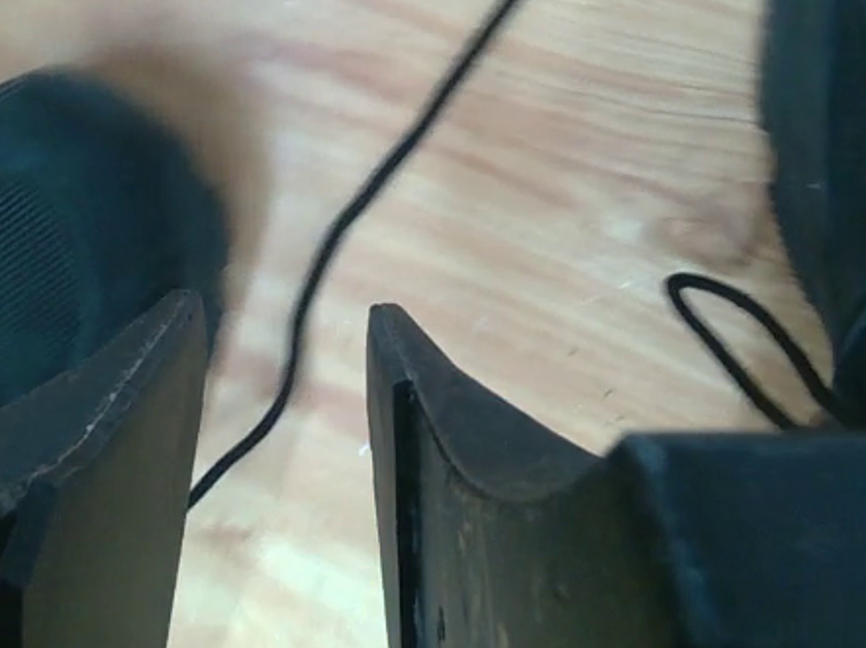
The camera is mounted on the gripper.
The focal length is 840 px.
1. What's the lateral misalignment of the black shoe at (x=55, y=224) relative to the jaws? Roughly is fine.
6 cm left
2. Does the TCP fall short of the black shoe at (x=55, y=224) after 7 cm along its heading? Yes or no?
No
